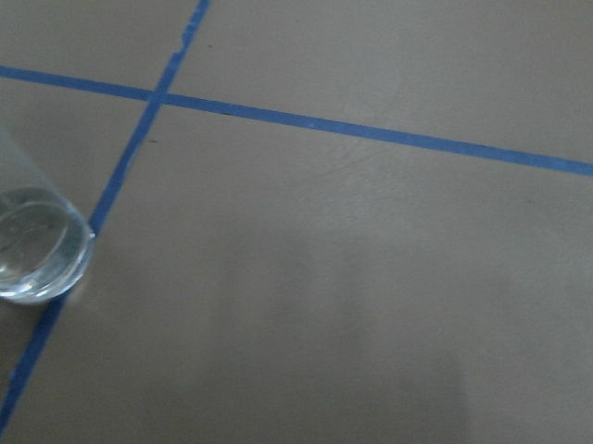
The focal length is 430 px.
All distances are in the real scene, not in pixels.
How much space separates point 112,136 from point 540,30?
0.347 meters

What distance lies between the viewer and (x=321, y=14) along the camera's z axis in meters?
0.355

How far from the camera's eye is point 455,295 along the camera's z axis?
245 mm

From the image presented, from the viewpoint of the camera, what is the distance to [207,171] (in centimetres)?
28.1

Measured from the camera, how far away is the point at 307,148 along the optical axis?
0.953 ft

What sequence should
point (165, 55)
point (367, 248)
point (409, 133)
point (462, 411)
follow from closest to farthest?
point (462, 411), point (367, 248), point (409, 133), point (165, 55)

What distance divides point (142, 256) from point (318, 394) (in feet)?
0.416

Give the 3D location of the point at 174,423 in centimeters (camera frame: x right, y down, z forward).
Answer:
(-6.1, 10.1, 21.2)

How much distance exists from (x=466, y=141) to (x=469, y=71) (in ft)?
0.224

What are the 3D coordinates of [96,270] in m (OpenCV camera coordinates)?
(-0.116, 0.029, 0.247)

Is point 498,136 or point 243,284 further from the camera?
point 498,136

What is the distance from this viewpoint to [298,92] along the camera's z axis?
1.029 ft

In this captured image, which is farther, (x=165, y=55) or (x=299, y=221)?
(x=165, y=55)

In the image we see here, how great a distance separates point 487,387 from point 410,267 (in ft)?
0.242

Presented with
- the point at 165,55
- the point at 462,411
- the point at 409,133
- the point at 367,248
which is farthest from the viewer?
the point at 165,55

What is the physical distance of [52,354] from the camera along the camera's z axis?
22.6 centimetres

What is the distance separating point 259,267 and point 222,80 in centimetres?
15.1

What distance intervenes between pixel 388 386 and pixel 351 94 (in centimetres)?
20.1

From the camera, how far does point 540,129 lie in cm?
30.3

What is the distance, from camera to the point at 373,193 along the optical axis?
275 millimetres

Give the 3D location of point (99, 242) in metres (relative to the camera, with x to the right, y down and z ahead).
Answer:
(-0.118, 0.013, 0.256)

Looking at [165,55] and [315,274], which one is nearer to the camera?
[315,274]

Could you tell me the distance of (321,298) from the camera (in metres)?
0.243
